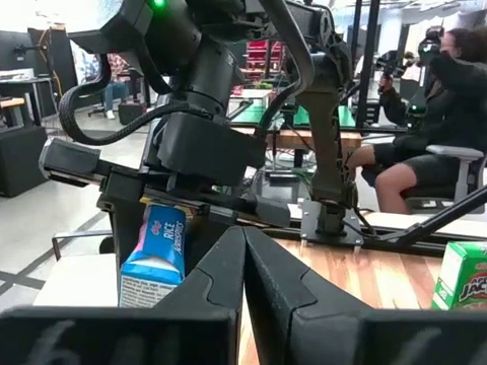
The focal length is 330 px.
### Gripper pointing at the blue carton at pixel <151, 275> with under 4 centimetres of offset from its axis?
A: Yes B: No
B

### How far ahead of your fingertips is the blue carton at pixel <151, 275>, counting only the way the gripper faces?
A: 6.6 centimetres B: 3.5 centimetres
A

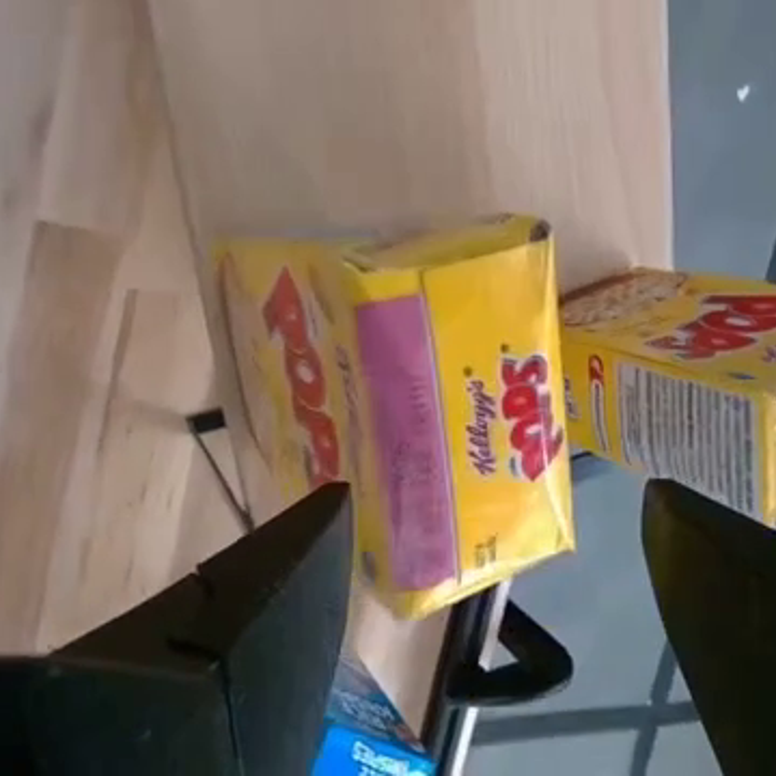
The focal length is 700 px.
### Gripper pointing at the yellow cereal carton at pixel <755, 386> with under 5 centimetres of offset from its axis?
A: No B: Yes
A

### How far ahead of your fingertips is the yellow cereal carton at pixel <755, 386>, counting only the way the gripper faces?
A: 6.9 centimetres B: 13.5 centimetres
A

